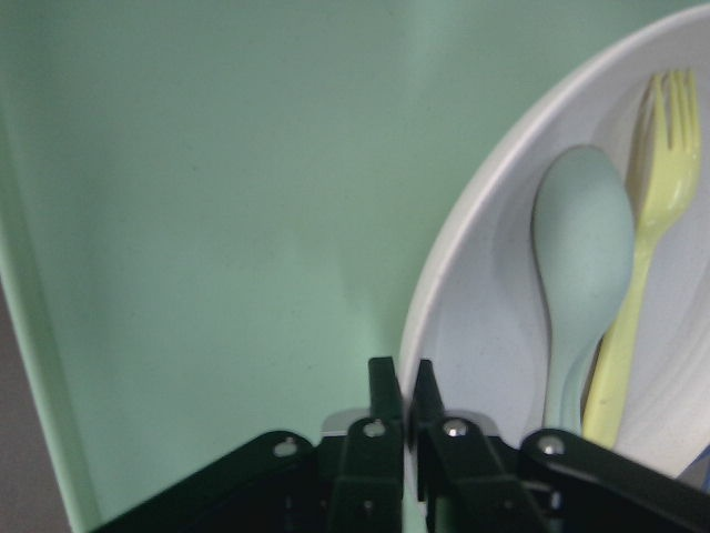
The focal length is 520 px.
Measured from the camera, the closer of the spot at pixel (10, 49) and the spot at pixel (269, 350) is the spot at pixel (10, 49).
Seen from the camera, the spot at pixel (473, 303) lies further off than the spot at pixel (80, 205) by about 3 centimeters.
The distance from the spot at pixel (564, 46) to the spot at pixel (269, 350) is 15 centimeters.
